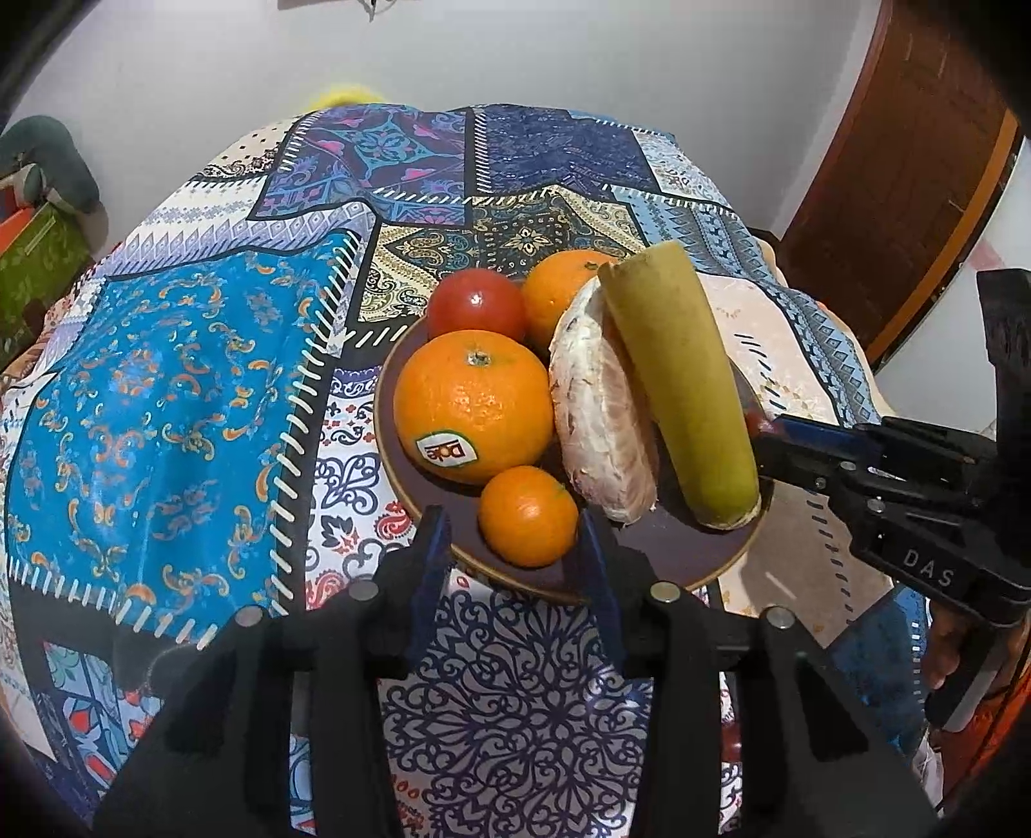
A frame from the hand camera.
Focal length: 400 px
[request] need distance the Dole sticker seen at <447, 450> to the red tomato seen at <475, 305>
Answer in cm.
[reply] Just about 7.3 centimeters.
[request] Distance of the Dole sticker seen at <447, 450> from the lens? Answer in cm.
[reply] It's 12.5 centimeters away.
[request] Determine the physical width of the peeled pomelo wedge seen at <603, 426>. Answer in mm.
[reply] 29 millimeters, roughly.
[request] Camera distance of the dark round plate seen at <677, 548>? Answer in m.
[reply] About 0.140 meters.
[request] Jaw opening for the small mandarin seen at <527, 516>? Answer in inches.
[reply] It's about 1.4 inches across.
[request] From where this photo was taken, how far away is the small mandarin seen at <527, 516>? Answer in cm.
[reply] 11.9 centimeters, roughly.
